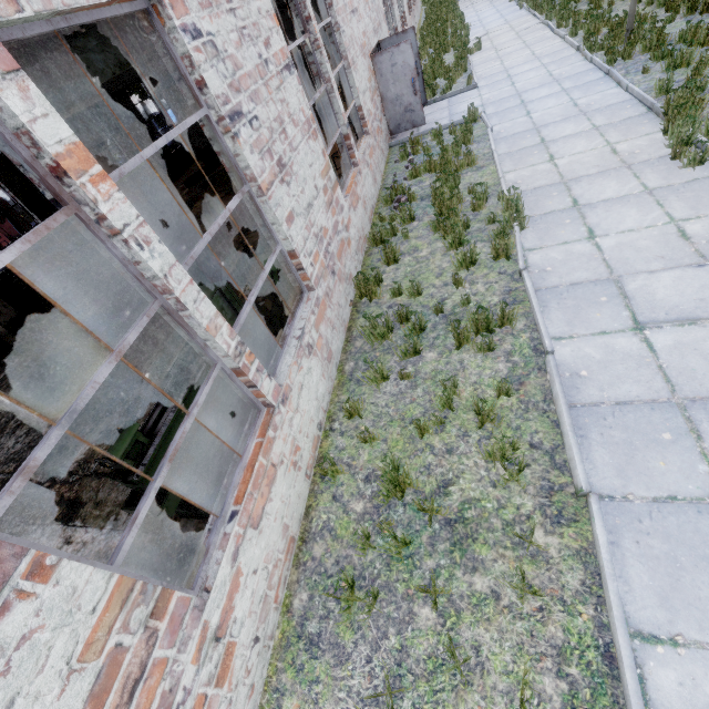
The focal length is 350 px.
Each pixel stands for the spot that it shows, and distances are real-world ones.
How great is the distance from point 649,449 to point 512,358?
5.39 ft

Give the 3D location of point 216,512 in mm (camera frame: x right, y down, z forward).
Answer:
(-1239, 1419, 3186)

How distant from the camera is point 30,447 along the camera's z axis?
6.75 meters

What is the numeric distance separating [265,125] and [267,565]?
4.86 metres

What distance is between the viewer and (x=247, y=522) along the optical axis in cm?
320

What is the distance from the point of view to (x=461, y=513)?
353 cm

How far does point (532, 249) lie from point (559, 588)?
477cm

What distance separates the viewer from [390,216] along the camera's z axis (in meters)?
7.91

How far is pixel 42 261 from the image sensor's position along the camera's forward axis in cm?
1162

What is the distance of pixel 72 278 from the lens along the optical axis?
12703 millimetres

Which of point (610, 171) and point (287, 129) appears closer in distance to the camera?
point (287, 129)

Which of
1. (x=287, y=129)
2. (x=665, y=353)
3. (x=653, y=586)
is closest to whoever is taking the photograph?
(x=653, y=586)

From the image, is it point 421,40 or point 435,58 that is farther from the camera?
point 421,40

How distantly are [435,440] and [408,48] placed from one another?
11.2 m

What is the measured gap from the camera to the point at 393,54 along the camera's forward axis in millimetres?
10086

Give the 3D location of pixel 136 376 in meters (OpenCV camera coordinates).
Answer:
(-4.38, 0.43, 7.14)

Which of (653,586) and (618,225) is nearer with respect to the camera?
(653,586)

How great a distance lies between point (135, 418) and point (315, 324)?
2393mm

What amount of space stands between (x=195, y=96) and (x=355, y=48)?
744 centimetres

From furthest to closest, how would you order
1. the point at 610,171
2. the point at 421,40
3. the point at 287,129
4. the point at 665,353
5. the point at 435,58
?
the point at 421,40 > the point at 435,58 > the point at 610,171 > the point at 287,129 > the point at 665,353

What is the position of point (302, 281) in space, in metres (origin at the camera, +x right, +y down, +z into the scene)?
(-0.72, -1.02, 4.99)

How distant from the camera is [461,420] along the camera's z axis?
165 inches

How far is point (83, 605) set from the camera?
6.29 ft
